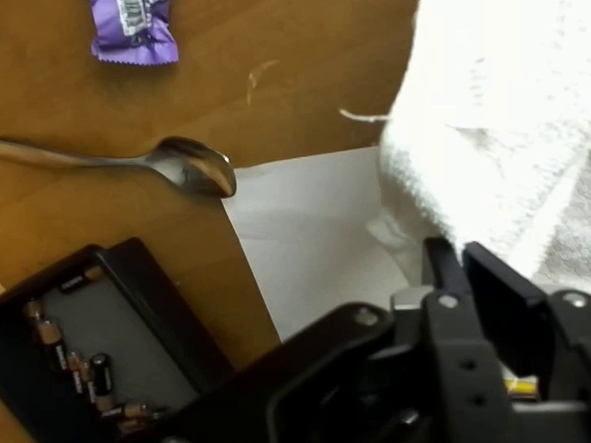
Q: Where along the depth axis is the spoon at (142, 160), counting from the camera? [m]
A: roughly 0.374 m
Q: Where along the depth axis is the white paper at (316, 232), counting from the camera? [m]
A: roughly 0.369 m
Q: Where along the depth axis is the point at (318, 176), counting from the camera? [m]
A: roughly 0.346 m
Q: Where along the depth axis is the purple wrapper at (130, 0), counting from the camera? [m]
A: roughly 0.307 m
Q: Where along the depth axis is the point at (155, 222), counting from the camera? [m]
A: roughly 0.413 m
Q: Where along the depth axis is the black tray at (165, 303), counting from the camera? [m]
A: roughly 0.413 m
